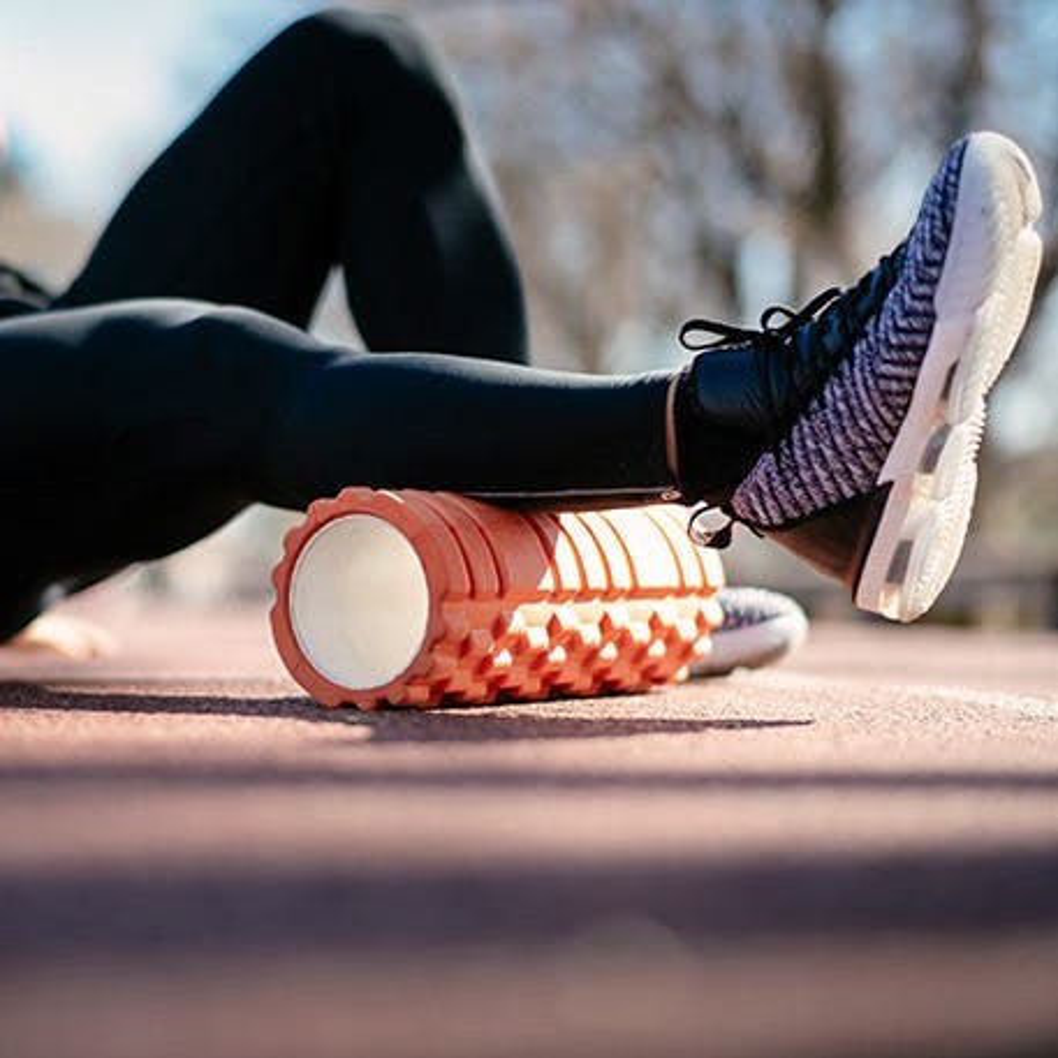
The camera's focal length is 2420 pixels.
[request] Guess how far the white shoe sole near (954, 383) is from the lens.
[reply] 1.41 m
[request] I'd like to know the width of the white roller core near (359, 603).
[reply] 0.12 m
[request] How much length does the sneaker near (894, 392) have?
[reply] 0.27 m
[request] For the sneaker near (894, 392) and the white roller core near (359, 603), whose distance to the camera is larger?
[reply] The white roller core
